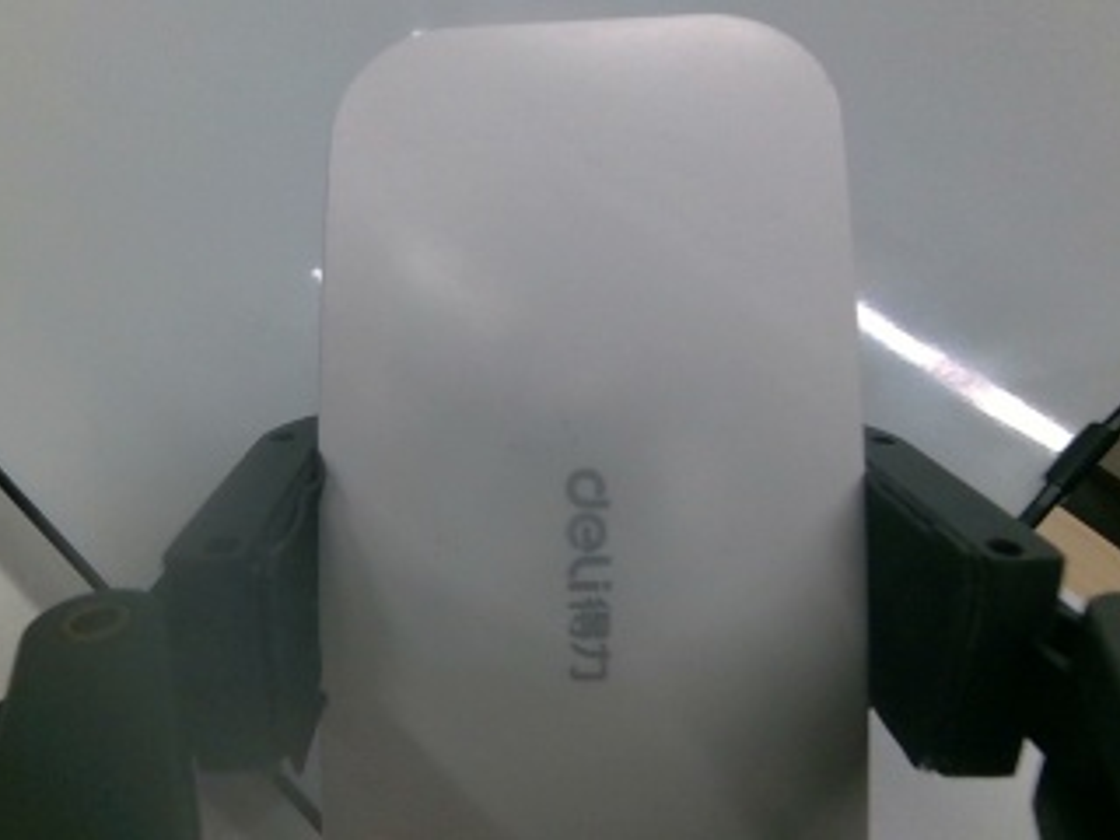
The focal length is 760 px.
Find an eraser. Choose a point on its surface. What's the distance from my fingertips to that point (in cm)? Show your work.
Where the fingertips would meet: at (562, 463), depth ≈ 11.2 cm
Eraser: at (596, 435), depth ≈ 8.2 cm
Ahead = object depth - fingertip depth = 8.2 - 11.2 = -3.0 cm
Right of the fingertips ≈ 0.1 cm
Down from the fingertips ≈ -0.5 cm
Distance = √(ahead² + right² + down²) = √((-3.0)² + 0.1² + (-0.5)²) = 3.0 cm
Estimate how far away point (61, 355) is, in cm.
17.3
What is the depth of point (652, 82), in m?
0.09
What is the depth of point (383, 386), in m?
0.08
